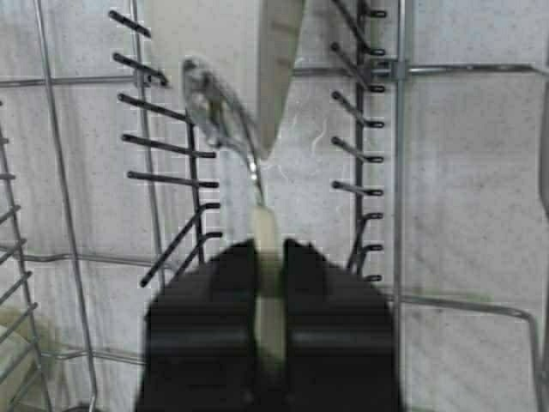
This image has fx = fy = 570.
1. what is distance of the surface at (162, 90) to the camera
0.332 m
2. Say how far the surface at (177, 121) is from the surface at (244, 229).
0.075 m
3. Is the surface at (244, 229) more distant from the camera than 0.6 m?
no
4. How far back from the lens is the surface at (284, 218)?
0.338 m
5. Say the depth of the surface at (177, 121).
0.336 m
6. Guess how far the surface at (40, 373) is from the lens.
0.419 m
